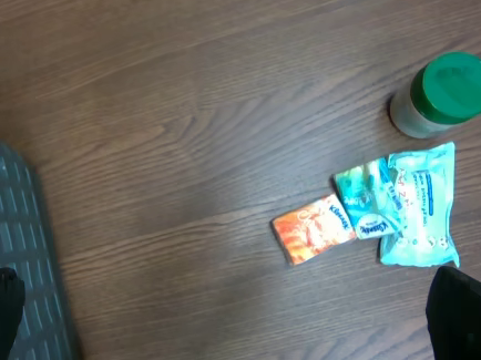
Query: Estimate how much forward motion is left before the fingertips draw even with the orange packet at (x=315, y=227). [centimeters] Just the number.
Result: 23.5
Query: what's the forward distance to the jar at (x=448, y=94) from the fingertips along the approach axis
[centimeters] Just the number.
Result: 25.4
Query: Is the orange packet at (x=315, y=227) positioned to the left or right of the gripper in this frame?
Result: right
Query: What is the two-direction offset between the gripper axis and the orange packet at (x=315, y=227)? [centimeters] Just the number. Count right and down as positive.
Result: 10.5, 15.4
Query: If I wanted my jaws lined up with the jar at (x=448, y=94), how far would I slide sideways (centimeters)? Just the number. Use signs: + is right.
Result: 21.7
